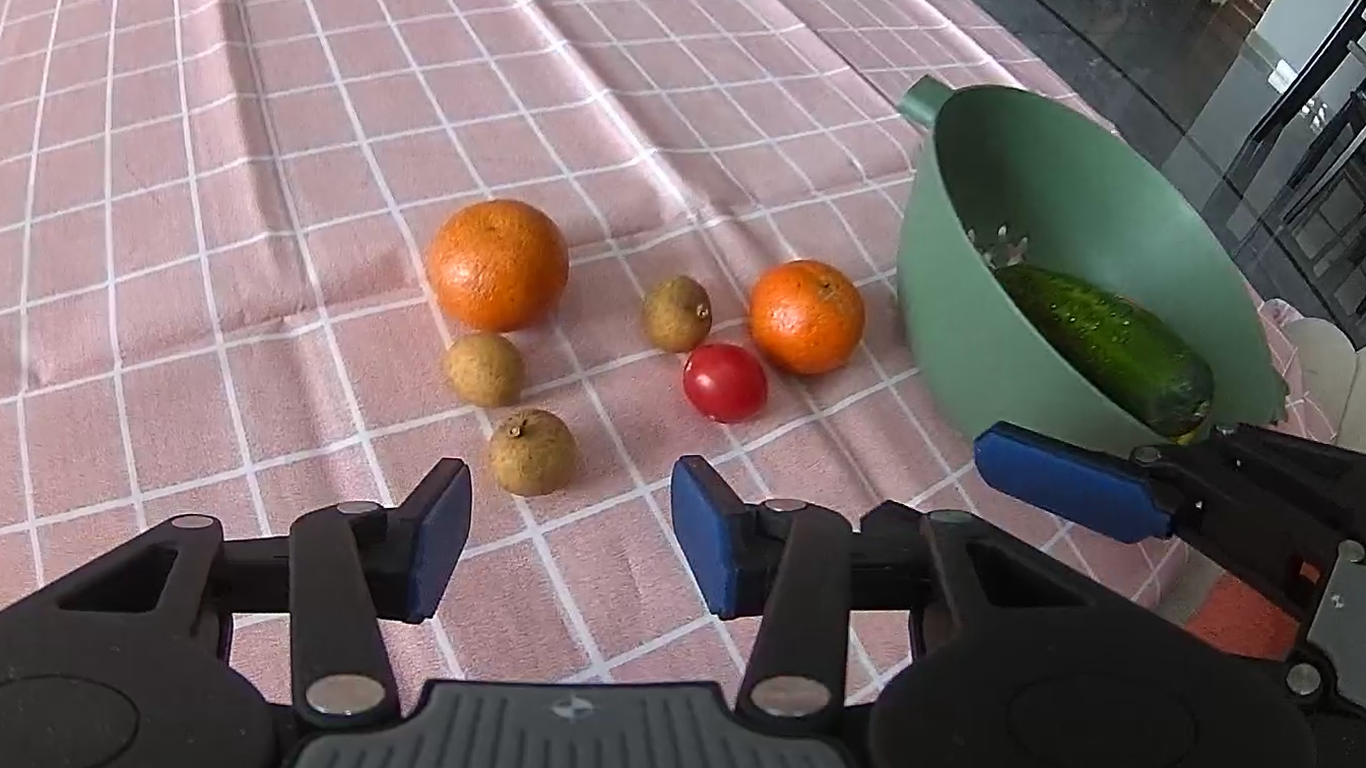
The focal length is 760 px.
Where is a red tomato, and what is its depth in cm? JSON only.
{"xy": [727, 388], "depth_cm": 24.7}
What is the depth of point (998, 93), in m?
0.299
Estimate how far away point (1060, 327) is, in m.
0.235
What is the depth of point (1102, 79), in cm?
160.1
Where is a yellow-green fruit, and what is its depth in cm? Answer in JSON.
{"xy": [484, 370], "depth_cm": 23.5}
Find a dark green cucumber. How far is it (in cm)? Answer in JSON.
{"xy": [1116, 342], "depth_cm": 20.3}
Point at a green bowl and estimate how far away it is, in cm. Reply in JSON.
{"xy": [1010, 158], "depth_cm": 32.4}
